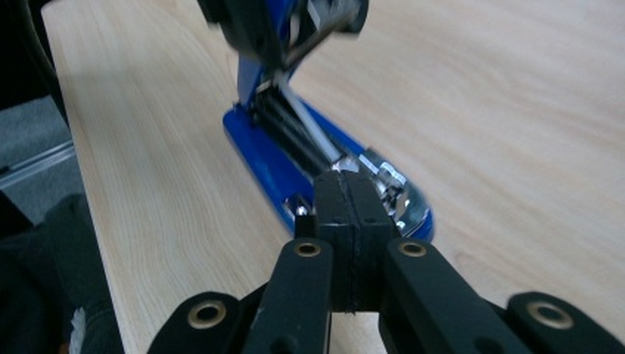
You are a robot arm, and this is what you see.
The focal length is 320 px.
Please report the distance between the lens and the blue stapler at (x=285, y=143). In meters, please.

0.159 meters.

